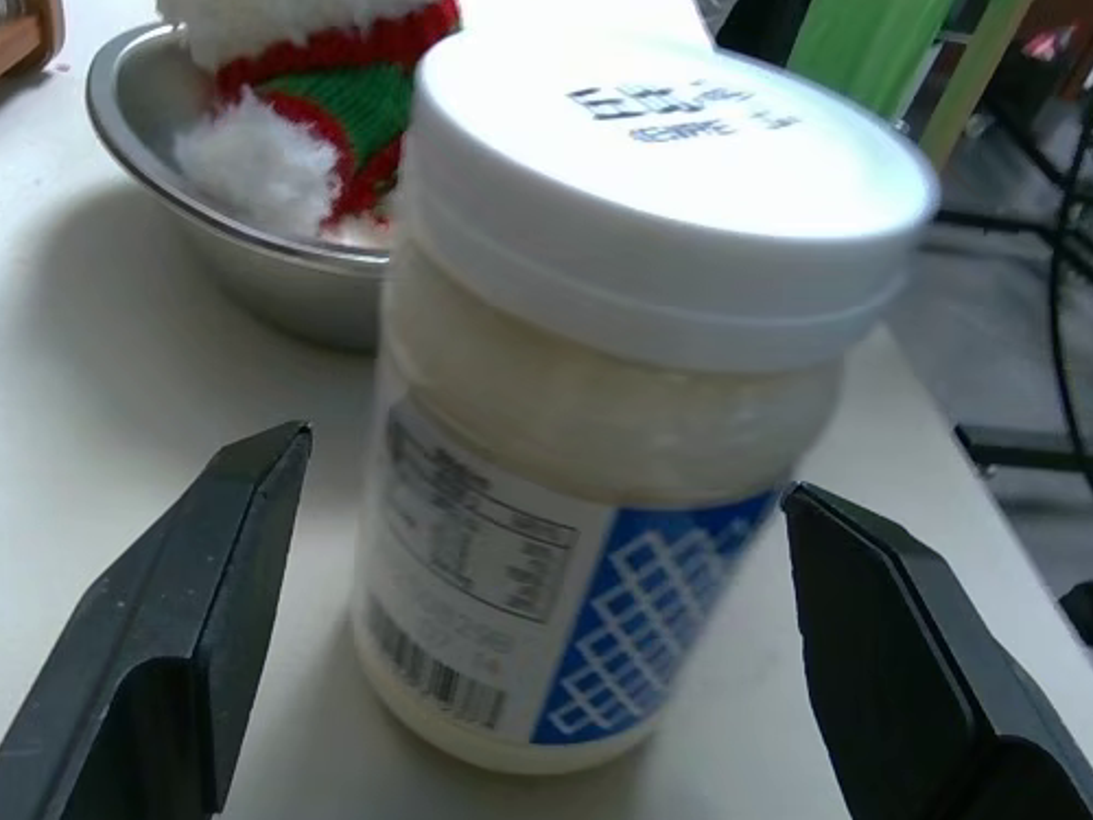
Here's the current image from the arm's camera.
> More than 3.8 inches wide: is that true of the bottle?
no
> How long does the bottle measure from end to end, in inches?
4.4
